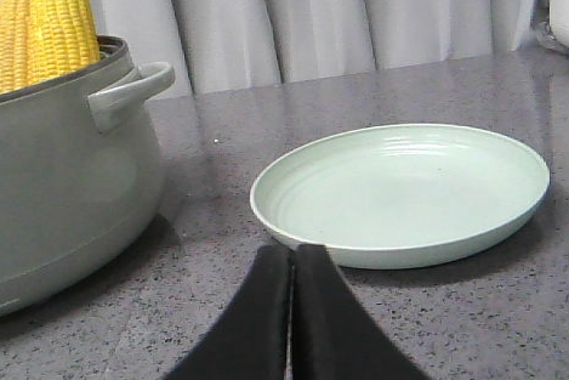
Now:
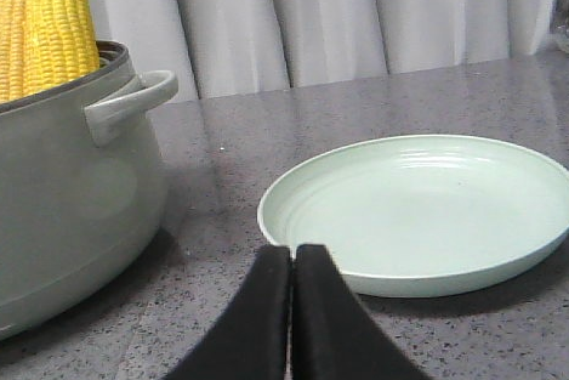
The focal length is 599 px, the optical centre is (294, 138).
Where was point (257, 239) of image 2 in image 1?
[250, 222]
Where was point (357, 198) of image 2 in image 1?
[343, 183]
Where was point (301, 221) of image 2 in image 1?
[291, 204]
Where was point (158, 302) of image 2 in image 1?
[157, 279]
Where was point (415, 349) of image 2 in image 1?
[394, 313]
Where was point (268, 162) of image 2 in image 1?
[260, 152]
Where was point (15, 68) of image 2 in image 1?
[19, 61]
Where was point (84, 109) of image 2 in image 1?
[86, 98]
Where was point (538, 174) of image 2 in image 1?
[511, 158]
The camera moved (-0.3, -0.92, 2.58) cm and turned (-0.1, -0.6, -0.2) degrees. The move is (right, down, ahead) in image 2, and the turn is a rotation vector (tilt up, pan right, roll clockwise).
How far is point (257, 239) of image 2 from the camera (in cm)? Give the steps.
In image 1: (250, 222)
Lens distortion: small
Corrected for the turn = (250, 222) rotated by (0.1, 0.6, 0.2) degrees = (256, 221)
Disparity in y = 221 − 239 = -18 px
Pixels from centre = 221 − 138 = 83 px
Depth = (focal length × move down − pixels from centre × move ahead) ÷ disparity = (599 × (-0.92) − 83 × 2.58) ÷ (-18) = (-551.08 − 214.14) ÷ (-18) = -765.22 ÷ (-18) = 42.5 cm
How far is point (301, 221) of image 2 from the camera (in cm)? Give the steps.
In image 1: (291, 204)
Lens distortion: small
Corrected for the turn = (291, 204) rotated by (0.1, 0.6, 0.2) degrees = (297, 203)
Disparity in y = 203 − 221 = -18 px
Pixels from centre = 203 − 138 = 65 px
Depth = (focal length × move down − pixels from centre × move ahead) ÷ disparity = (599 × (-0.92) − 65 × 2.58) ÷ (-18) = (-551.08 − 167.7) ÷ (-18) = -718.78 ÷ (-18) = 39.9 cm
